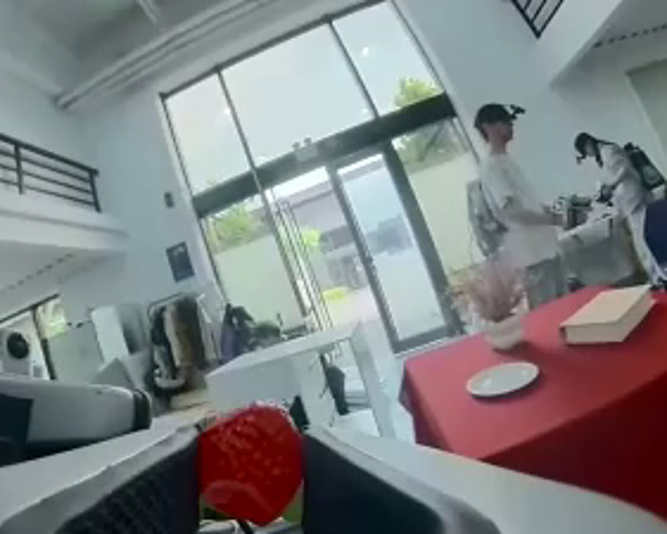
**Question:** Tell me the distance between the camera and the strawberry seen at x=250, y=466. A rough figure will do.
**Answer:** 0.1m.

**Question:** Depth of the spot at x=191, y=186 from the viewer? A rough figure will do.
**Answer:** 4.3m.

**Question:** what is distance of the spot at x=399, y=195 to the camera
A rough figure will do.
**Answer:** 4.3m.

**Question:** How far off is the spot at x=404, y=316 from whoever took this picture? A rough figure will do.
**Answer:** 4.3m.

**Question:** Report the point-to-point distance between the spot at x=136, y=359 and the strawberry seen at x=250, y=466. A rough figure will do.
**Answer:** 4.4m.

